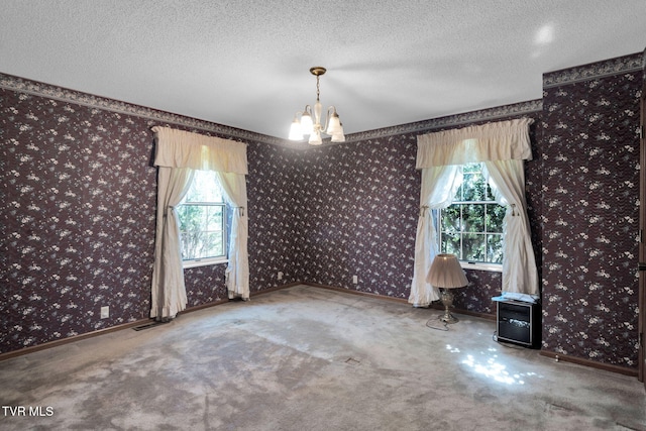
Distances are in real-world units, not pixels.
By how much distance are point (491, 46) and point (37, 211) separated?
14.1 ft

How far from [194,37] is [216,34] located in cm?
17

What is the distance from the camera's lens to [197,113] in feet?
14.2

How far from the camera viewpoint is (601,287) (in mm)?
2830

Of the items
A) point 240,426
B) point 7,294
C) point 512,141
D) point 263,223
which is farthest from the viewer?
point 263,223

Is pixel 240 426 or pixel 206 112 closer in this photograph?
pixel 240 426

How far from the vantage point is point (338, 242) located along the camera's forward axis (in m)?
5.68

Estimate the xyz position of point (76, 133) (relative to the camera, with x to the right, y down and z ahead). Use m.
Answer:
(-2.58, -0.86, 3.52)

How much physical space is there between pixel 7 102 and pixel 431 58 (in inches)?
150

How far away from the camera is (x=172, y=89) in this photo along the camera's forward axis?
3418mm

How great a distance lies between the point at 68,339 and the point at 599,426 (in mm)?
4522

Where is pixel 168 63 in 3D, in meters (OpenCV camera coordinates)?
(-1.29, -1.27, 2.79)

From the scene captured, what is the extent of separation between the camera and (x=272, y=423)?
2154 mm

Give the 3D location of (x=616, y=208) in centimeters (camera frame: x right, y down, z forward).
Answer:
(243, -6, 278)

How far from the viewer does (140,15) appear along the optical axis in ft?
6.96

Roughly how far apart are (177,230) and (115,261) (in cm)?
76

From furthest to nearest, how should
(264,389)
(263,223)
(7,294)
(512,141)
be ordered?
(263,223) → (512,141) → (7,294) → (264,389)

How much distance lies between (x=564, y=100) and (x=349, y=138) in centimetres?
302

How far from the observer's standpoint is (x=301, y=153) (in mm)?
6094

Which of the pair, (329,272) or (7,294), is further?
(329,272)

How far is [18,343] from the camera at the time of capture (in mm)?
3131

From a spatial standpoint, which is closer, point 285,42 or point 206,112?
point 285,42

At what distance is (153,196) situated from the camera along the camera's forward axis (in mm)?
4168
